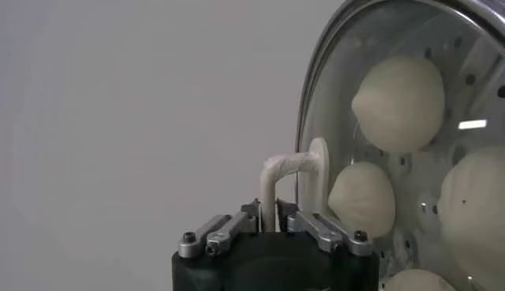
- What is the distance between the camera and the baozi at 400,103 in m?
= 0.198
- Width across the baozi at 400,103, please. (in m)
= 0.067
